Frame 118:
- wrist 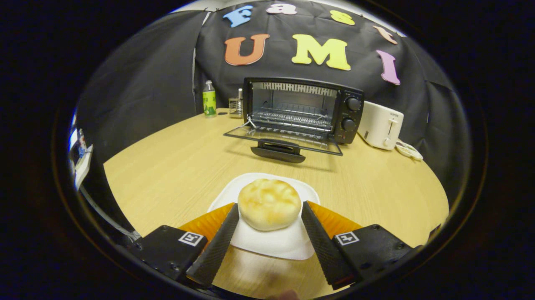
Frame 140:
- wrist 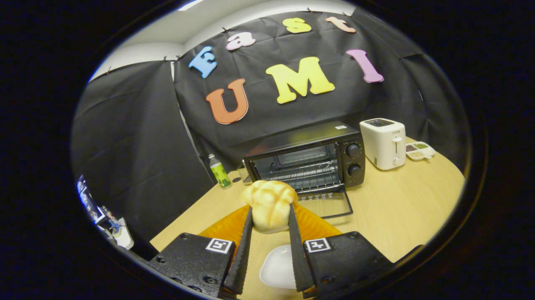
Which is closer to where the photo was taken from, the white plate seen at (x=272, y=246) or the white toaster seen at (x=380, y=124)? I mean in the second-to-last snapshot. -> white plate
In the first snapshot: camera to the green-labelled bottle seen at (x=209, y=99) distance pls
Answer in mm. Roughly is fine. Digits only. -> 509
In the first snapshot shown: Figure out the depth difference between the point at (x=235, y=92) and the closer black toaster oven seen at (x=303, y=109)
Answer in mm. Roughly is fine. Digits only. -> 200
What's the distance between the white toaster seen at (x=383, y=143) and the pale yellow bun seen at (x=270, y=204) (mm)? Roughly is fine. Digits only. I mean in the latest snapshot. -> 411
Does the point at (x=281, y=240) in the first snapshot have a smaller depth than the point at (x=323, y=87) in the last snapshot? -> yes
